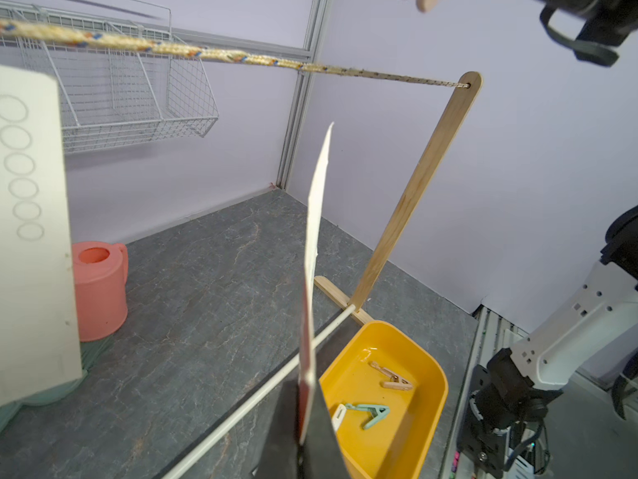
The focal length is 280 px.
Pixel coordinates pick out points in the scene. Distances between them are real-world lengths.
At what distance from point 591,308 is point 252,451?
0.47 m

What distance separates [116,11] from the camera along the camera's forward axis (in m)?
0.41

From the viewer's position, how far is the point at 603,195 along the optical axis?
60.7 cm

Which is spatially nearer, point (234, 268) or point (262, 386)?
point (262, 386)

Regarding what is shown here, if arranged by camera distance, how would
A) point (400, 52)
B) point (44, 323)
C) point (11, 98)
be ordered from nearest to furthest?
1. point (11, 98)
2. point (44, 323)
3. point (400, 52)

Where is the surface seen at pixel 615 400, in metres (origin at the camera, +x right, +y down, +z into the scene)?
(0.644, 0.330, 0.677)

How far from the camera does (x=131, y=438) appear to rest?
0.35 meters

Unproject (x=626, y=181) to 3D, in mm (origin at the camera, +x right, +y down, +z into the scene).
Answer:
(578, -102, 584)

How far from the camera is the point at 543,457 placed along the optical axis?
0.52 m

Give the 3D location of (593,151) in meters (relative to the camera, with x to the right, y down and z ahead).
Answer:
(0.528, -0.160, 0.593)

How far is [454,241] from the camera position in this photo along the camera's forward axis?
2.569ft

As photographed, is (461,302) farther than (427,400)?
Yes

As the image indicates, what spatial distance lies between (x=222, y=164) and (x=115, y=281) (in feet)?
1.46

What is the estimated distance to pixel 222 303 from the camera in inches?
21.75

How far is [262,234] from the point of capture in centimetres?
76.1

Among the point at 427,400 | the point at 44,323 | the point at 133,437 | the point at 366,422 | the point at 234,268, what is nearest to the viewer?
the point at 44,323

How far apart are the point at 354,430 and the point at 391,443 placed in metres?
0.06

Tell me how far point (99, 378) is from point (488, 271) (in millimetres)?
857

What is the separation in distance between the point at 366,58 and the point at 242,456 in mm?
852

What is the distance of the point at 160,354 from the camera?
0.44 metres

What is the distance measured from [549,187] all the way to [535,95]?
18.2 cm

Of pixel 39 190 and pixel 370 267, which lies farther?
pixel 370 267

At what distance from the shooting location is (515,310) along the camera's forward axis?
768mm
